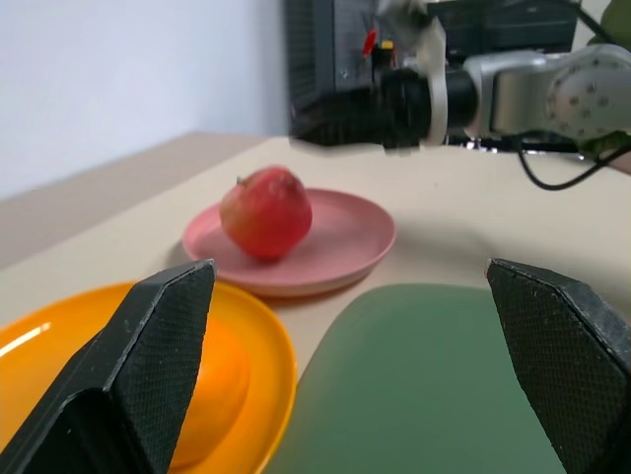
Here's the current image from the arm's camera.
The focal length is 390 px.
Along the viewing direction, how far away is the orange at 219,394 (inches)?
7.2
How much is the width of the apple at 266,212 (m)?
0.074
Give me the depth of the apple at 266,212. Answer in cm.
30.1
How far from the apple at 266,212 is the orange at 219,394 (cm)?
15.1
